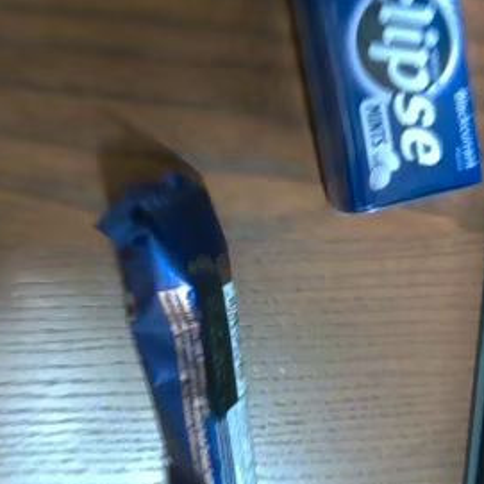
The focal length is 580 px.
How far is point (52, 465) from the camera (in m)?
0.173
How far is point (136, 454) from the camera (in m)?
0.177
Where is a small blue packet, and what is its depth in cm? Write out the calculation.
Location: (161, 222)
Edges: (153, 399), (245, 378)
Size in the image = √((245 - 153)² + (399 - 378)²) = 94 px
Physical size ≈ 2.5 cm
Depth = focal length · physical size / size in the image = 580 · 2.5 / 94 = 15.4 cm
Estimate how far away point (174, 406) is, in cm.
15.0
